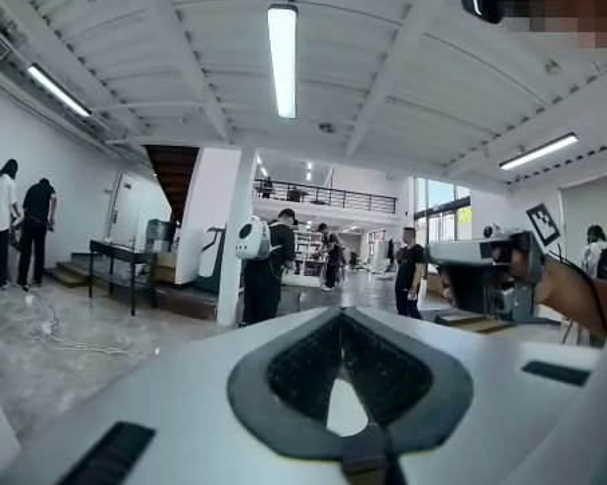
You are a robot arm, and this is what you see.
(1) Which has the larger depth value, point [160, 196] or point [395, 137]? Tell me briefly.
Solution: Point [160, 196] is further away.
(2) Which has the larger depth value, point [280, 229] or point [158, 123]? Tell me briefly.
Solution: Point [158, 123] is further away.
(3) Which has the larger depth value, point [216, 95] or point [475, 62]? Tell me briefly.
Solution: Point [216, 95] is further away.
(4) How far is point [475, 62] to point [280, 229]? Answer in m. No need to be exact. Tell me briefly.
Solution: Around 2.5 metres, point to point.
(5) what is distance of point [469, 148] to the camera
Answer in m. No need to be exact. Tell me briefly.
Solution: 2.2 metres or so.
